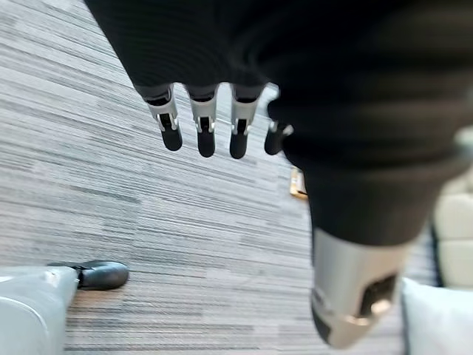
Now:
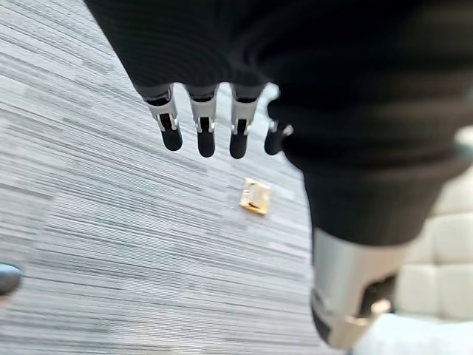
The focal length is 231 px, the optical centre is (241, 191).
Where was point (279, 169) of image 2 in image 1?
hidden
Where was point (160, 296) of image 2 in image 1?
[237, 282]
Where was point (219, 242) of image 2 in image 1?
[280, 233]
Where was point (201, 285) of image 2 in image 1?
[270, 272]
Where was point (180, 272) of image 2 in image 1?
[251, 260]
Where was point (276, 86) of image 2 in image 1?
on the gripper
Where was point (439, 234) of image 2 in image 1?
out of view
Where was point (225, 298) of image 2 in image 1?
[289, 281]
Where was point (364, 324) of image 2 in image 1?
on the gripper
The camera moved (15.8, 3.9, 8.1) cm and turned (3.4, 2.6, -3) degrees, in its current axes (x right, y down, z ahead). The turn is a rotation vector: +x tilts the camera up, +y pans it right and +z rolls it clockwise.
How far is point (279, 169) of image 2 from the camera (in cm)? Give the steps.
Same point in image 1: hidden, so can't triangulate
Depth by eye ≈ 88.1 cm
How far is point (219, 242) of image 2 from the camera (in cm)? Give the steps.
Same point in image 1: (280, 233)
Lens distortion: small
Corrected for the turn = (280, 233) rotated by (-3.4, -2.6, 3) degrees = (267, 249)
Shift in x = 267 - 219 = 48 px
Pixels from centre = 267 - 241 = 26 px
Depth = (focal length · move right - pixels from centre · move ahead) / shift = (231 · 15.8 - 26 · 8.1) / 48 = (3649.8 - 210.6) / 48 = 3439.2 / 48 = 71.6 cm
